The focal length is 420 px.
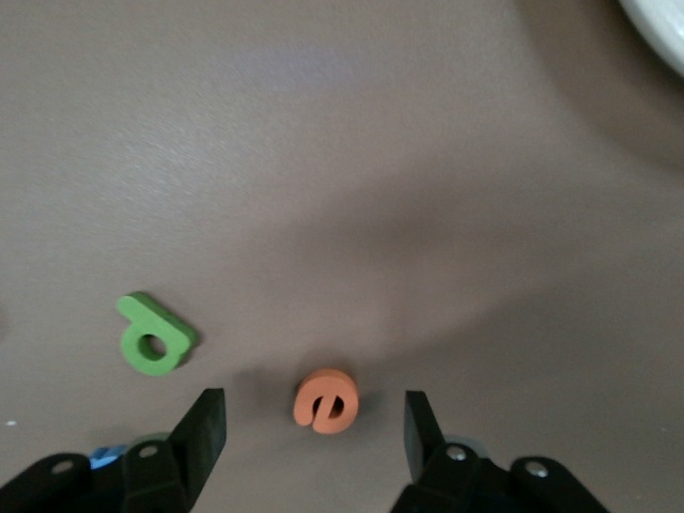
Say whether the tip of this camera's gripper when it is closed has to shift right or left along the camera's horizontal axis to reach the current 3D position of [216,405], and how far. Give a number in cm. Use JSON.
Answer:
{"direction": "left", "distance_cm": 3.3}

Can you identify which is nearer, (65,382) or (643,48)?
(643,48)

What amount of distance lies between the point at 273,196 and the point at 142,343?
7.9 cm

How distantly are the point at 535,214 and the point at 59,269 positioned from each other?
192 mm

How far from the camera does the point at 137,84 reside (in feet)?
0.508

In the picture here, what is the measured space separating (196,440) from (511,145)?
14.9 centimetres

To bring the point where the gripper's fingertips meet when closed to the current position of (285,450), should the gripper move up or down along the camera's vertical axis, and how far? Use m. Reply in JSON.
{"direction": "down", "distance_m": 0.023}

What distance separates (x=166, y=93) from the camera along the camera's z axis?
0.155 metres

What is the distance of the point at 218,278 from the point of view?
16.6cm

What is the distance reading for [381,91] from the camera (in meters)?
0.155

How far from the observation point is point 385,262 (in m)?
0.165

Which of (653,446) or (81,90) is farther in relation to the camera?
(653,446)

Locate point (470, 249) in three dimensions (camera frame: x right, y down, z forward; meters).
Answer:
(0.050, -0.003, 0.164)

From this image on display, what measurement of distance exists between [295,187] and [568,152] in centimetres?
10.5

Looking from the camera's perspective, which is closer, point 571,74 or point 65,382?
point 571,74

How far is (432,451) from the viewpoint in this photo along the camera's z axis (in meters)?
0.115

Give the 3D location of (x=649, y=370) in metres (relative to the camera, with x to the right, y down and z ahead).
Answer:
(0.127, 0.047, 0.171)

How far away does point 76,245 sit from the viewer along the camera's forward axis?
164 mm

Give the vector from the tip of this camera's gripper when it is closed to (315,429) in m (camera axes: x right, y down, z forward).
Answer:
(-0.001, 0.010, 0.004)

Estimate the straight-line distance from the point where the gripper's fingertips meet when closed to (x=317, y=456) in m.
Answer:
0.030

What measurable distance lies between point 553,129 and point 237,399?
16.6cm

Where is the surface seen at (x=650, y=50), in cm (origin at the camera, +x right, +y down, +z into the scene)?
(11.2, -7.6, 15.0)

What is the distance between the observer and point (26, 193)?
0.161 m

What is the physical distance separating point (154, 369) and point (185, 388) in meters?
0.017

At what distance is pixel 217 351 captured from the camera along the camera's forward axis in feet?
0.560
